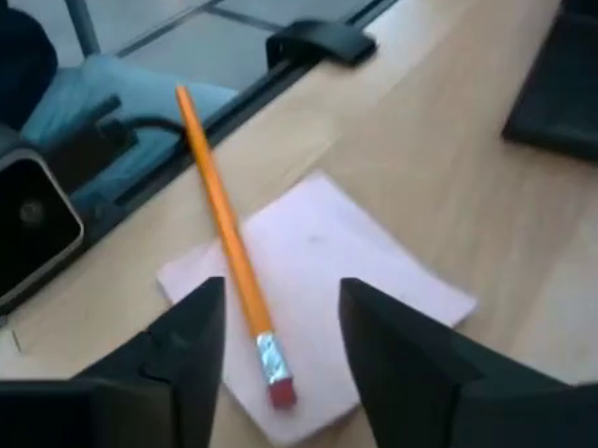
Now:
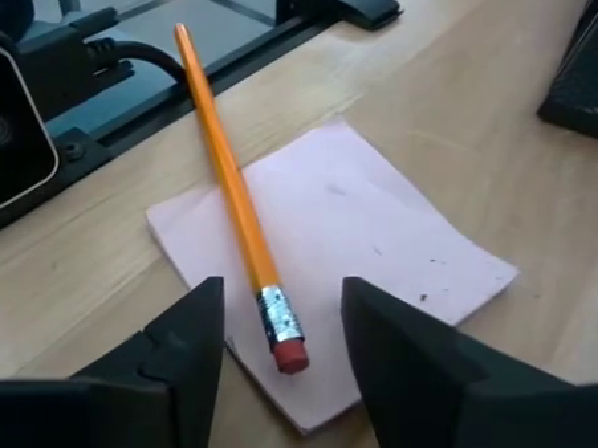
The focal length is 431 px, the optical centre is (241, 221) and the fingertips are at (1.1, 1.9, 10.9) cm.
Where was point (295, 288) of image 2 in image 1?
[285, 334]
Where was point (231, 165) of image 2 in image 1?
[228, 222]
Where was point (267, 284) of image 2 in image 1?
[261, 331]
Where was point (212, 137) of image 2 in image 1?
[211, 193]
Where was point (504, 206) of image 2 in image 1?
[466, 232]
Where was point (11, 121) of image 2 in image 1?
[42, 203]
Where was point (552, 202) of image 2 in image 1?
[511, 221]
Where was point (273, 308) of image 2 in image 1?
[266, 354]
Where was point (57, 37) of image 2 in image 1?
[75, 130]
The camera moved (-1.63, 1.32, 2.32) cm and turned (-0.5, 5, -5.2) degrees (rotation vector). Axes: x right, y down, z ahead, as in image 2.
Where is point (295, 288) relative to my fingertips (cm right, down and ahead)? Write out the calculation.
In image 1: (285, 334)
Lens distortion: small
Corrected for the turn = (285, 334) rotated by (0.5, -5, 5.2) degrees = (237, 331)
Shift in x = 237 − 295 = -58 px
Pixels from centre = 237 − 241 = -4 px
Depth = (focal length × move right − pixels from centre × move ahead) ÷ shift = (431 × (-1.63) − (-4) × 2.32) ÷ (-58) = (-702.53 − (-9.28)) ÷ (-58) = -693.25 ÷ (-58) = 12.0 cm
Right of the camera = (x − centre x) × depth ÷ focal length = (295 − 241) × 12.0 ÷ 431 = 1.5 cm
Down from the camera = (y − centre y) × depth ÷ focal length = (288 − 221) × 12.0 ÷ 431 = 1.9 cm
From the fingertips = (right, down, depth) − fingertips = (1.5, 1.9, 12.0) − (1.1, 1.9, 10.9) = (0.4, 0.0, 1.1) cm
Would closing now pinch that exact spot? maybe
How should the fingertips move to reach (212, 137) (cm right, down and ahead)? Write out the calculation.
In image 1: (211, 193)
Lens distortion: small
Corrected for the turn = (211, 193) rotated by (0.5, -5, 5.2) degrees = (176, 185)
Shift in y = 185 − 137 = 48 px
Pixels from centre = 185 − 221 = -36 px
Depth = (focal length × move down − pixels from centre × move ahead) ÷ shift = (431 × 1.32 − (-36) × 2.32) ÷ 48 = (568.92 − (-83.52)) ÷ 48 = 652.44 ÷ 48 = 13.6 cm
Right of the camera = (x − centre x) × depth ÷ focal length = (212 − 241) × 13.6 ÷ 431 = -0.9 cm
Down from the camera = (y − centre y) × depth ÷ focal length = (137 − 221) × 13.6 ÷ 431 = -2.7 cm
From the fingertips = (right, down, depth) − fingertips = (-0.9, -2.7, 13.6) − (1.1, 1.9, 10.9) = (-2.0, -4.6, 2.7) cm
Would closing now pinch that exact spot? no
